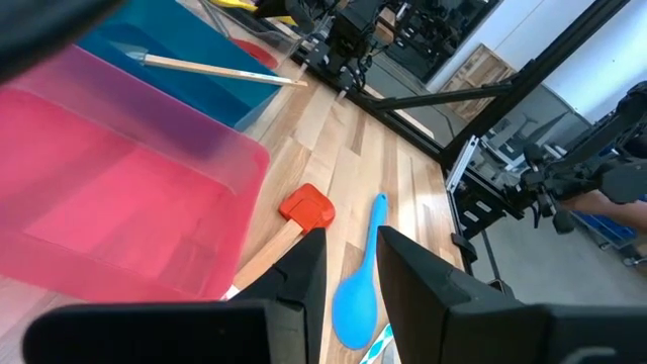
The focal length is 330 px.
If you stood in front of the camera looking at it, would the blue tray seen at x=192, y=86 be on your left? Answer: no
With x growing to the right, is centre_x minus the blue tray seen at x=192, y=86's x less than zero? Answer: no
